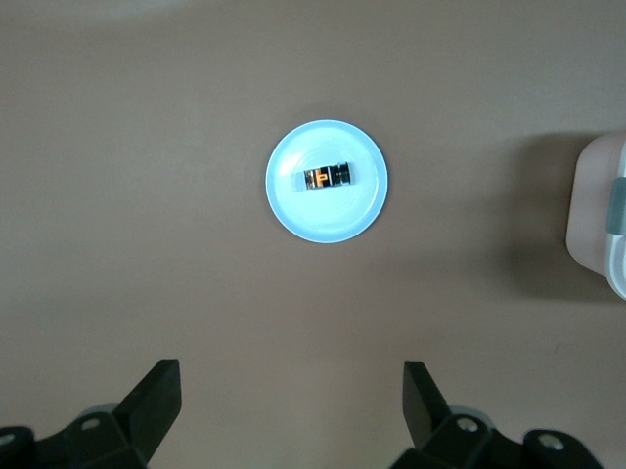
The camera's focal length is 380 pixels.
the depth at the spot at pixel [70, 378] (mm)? 678 mm
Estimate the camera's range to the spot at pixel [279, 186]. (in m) 0.587 m
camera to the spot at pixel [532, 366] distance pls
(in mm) 615 mm
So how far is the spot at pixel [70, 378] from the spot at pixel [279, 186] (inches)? 20.4 in
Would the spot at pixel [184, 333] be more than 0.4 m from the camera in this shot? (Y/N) Y
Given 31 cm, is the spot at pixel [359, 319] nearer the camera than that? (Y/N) N
